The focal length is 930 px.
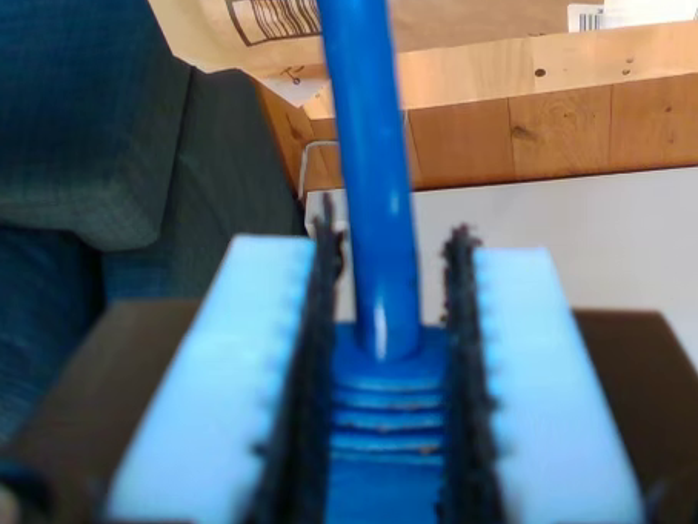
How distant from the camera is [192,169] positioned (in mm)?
1332

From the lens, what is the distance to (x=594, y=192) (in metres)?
2.14

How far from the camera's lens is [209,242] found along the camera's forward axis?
4.524 feet

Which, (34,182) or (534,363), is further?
(34,182)

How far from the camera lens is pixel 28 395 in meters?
1.03

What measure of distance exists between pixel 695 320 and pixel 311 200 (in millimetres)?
919

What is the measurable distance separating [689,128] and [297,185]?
89.9cm

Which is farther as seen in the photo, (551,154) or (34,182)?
(551,154)

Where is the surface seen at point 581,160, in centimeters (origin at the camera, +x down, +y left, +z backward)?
(-23.7, -54.3, -215.9)

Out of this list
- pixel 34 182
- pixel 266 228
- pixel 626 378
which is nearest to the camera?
pixel 626 378

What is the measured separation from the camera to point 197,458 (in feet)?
0.23

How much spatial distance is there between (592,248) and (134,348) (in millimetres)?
2057

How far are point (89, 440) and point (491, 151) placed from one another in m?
2.13

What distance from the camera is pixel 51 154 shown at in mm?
1084

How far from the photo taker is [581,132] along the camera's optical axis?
6.843 feet

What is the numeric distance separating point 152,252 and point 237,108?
0.54m

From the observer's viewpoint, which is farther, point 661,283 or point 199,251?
point 661,283

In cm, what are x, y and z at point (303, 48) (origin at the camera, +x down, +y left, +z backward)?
(-12.2, 2.6, -53.9)

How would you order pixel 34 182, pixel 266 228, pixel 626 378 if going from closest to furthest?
1. pixel 626 378
2. pixel 34 182
3. pixel 266 228

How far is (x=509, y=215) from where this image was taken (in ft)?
7.11

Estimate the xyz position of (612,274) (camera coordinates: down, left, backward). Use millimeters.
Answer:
(27, -574, -2011)

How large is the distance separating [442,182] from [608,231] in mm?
417

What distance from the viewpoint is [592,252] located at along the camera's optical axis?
205.5 cm
